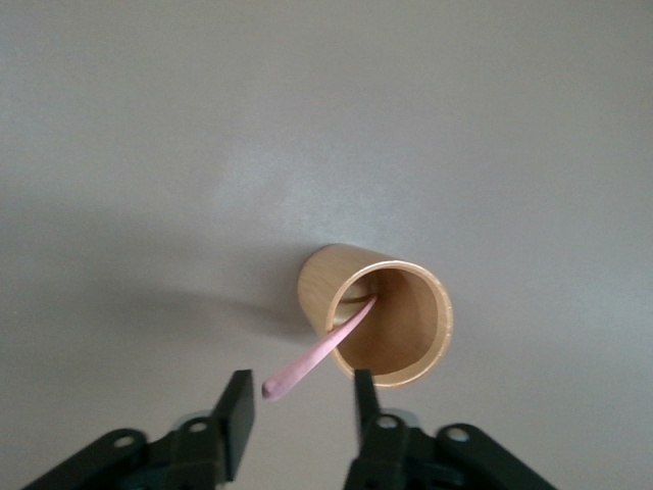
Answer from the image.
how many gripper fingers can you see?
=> There are two gripper fingers visible.
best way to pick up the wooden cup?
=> Grip the sides gently, keep it upright.
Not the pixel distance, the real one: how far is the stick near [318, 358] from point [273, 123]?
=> 216 mm
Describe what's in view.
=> A light wooden cup with a pink stick-like object leaning out of it sits on a plain grey surface, with two black gripper fingers at the bottom edge.
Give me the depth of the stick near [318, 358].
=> 186 mm
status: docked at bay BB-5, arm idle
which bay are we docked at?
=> We're docked at bay BB-5.
